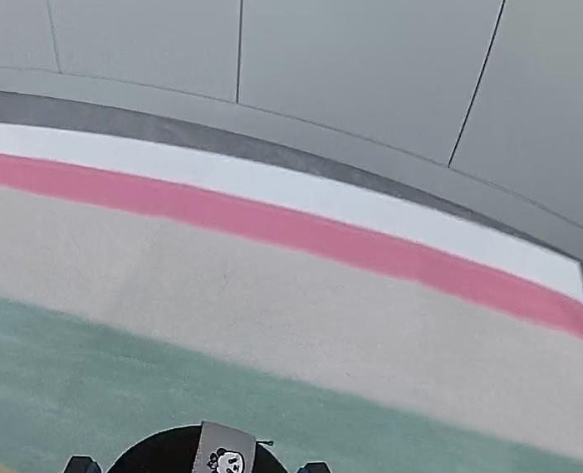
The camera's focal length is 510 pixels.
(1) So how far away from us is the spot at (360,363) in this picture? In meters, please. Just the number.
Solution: 0.243
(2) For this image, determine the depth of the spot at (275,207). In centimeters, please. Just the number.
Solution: 31.2
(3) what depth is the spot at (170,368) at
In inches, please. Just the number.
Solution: 8.9
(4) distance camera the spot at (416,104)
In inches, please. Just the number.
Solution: 38.6
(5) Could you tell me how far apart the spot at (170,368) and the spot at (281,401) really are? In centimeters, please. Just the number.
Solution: 5.4
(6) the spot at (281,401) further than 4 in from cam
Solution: yes
